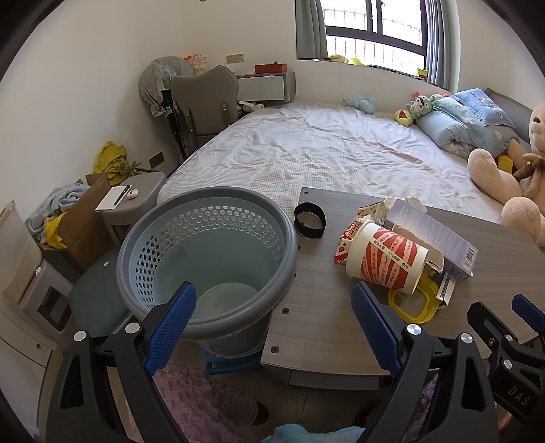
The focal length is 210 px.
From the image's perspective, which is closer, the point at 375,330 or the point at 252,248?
the point at 375,330

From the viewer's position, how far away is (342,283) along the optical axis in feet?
0.811

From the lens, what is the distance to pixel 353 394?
1.842 feet

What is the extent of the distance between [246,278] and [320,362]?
334 millimetres

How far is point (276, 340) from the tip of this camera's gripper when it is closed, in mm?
107

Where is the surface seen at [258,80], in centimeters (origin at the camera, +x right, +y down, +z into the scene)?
(-9.9, -101.4, 113.3)

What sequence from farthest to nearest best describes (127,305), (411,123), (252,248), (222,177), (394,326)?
1. (411,123)
2. (222,177)
3. (252,248)
4. (127,305)
5. (394,326)

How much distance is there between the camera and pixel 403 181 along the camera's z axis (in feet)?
1.935

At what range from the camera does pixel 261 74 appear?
1.120 meters

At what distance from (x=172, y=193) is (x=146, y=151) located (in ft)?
3.638

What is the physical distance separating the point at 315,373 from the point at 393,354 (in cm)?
15.2

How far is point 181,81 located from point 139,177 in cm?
68.8

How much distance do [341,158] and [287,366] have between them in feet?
2.263

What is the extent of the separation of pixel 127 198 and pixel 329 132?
96.2cm

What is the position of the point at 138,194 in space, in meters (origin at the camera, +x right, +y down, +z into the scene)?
(-0.548, -0.155, 0.714)

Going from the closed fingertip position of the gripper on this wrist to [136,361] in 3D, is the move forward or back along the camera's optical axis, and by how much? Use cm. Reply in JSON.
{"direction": "back", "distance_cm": 8.1}

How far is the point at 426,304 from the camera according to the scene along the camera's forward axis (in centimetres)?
20.6

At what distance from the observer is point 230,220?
1.308ft

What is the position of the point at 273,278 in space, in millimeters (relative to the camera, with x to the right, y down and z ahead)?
(0, 50, 226)

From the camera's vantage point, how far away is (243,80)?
3.758 ft

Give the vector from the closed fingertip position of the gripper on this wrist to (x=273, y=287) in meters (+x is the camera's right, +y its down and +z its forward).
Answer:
(0.000, 0.023, 0.089)

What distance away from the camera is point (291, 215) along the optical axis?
0.490m

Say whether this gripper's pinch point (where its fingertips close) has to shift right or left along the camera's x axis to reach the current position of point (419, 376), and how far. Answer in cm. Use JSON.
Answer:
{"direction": "right", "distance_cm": 4.7}

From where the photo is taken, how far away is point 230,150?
777 mm

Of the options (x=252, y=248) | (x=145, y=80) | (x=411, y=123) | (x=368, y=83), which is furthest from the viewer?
(x=368, y=83)

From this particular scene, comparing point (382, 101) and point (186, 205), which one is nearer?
point (186, 205)

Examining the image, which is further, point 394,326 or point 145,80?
point 145,80
